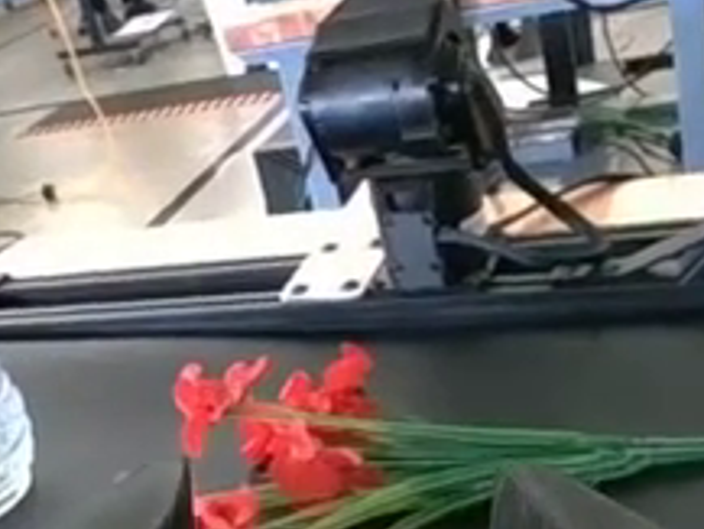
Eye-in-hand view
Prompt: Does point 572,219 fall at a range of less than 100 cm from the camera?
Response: yes

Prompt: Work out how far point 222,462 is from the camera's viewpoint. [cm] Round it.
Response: 48 cm

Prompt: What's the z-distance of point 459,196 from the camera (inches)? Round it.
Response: 22 in

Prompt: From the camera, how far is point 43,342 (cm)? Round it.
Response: 65 cm

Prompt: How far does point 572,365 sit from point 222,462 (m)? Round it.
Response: 0.17 m

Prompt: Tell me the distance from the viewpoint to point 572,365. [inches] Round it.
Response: 19 in

